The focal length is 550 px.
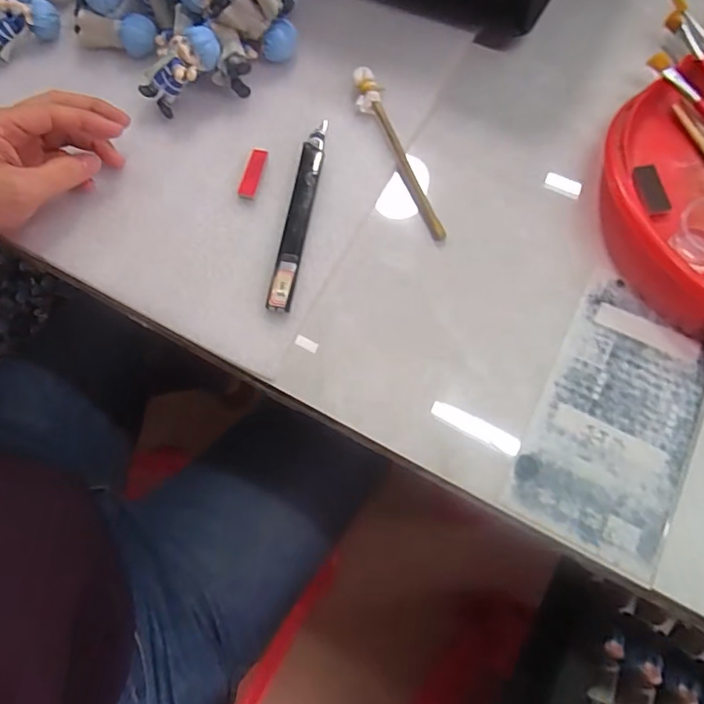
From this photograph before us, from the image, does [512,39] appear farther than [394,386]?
Yes

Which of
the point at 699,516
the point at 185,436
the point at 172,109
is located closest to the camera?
the point at 699,516

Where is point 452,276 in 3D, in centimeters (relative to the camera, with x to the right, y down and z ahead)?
(6.2, -4.8, 34.2)

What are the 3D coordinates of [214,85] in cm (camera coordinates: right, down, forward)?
(-10.0, -19.3, 37.9)

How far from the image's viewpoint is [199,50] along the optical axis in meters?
0.35

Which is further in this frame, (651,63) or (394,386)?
(651,63)

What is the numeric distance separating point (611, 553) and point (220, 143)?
1.123ft

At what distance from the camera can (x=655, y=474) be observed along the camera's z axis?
11.83 inches

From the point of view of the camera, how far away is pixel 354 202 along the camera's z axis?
0.36 metres

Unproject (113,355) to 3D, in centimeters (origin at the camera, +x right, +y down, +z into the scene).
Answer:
(-49.5, 0.5, 113.0)

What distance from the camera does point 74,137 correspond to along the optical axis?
0.35 metres

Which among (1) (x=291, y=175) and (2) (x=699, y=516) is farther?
(1) (x=291, y=175)

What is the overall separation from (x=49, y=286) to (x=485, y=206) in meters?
1.04

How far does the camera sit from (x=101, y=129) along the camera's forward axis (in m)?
0.34

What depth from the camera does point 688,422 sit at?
308 mm

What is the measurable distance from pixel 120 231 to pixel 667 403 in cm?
34.6

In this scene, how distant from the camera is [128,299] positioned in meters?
0.34

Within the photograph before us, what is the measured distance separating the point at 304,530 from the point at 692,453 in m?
0.30

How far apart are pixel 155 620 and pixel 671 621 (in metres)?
0.39

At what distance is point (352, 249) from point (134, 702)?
0.35m

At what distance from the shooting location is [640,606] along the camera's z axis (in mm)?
444

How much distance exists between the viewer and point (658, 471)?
0.30 metres

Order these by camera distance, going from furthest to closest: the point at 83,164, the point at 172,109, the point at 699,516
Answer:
the point at 172,109 > the point at 83,164 > the point at 699,516
